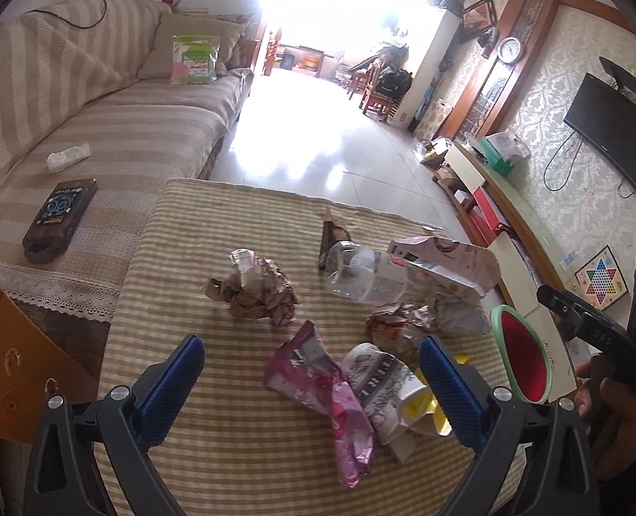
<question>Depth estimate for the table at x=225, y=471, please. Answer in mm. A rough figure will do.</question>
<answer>Estimated at 159 millimetres.</answer>
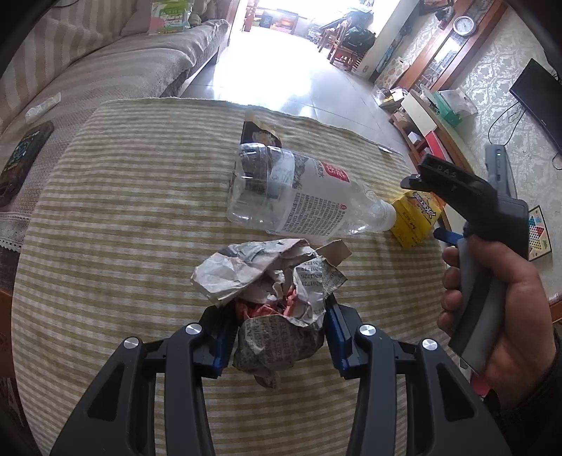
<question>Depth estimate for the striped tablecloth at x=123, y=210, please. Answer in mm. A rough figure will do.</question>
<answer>Estimated at 151 millimetres.</answer>
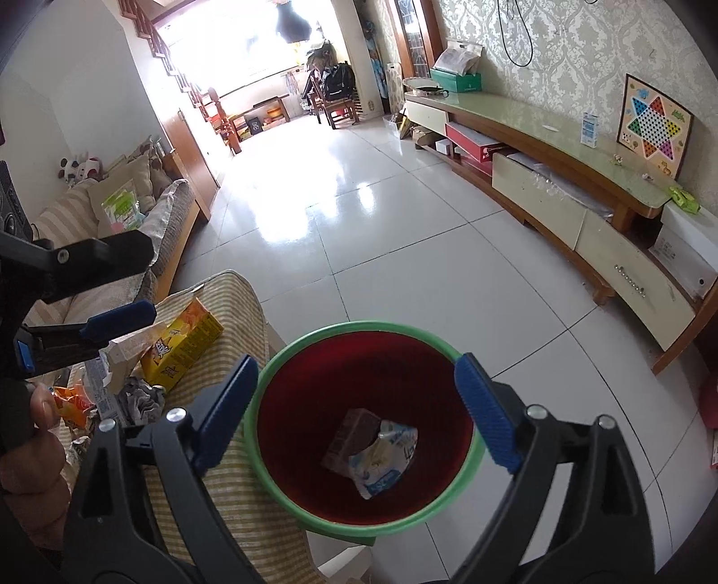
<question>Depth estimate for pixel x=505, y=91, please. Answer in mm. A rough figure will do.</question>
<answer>Estimated at 1059 millimetres.</answer>
